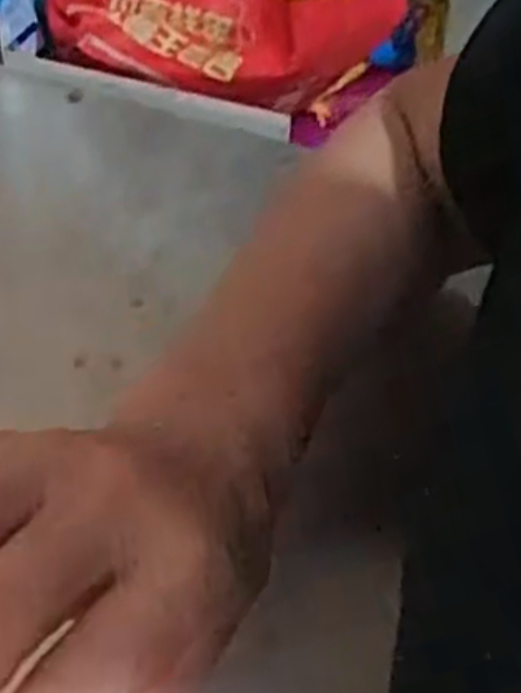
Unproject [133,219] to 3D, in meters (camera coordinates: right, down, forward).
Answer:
(-0.068, -0.068, 0.566)

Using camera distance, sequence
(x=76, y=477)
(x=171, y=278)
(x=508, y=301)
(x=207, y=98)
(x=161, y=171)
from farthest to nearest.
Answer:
(x=207, y=98) > (x=161, y=171) > (x=171, y=278) > (x=508, y=301) > (x=76, y=477)

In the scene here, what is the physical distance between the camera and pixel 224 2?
3.284 ft

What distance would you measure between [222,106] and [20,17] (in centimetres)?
28.8

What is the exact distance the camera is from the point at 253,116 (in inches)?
37.65

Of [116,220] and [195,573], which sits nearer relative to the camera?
[195,573]

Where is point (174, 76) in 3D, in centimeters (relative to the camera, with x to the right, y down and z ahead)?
(-8.0, -25.3, 98.6)

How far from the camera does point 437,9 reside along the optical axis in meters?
1.25

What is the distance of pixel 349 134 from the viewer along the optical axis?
1.444 feet

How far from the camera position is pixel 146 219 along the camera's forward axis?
0.56 metres

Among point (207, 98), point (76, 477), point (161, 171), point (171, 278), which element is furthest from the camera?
point (207, 98)

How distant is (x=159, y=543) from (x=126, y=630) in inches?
0.84

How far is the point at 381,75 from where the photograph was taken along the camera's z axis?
1207mm

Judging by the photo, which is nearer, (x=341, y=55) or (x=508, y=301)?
(x=508, y=301)

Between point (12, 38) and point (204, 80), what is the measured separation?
249 millimetres

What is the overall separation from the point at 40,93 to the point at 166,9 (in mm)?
411

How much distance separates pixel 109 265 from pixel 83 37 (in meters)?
0.50

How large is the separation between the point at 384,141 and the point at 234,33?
616 millimetres

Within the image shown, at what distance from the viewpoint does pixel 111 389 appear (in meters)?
0.49

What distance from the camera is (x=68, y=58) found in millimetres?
993

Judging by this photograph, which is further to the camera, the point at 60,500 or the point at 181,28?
the point at 181,28

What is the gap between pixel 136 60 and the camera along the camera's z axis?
986 mm

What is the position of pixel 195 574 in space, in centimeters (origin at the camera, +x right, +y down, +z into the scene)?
(-1.5, 5.1, 24.0)
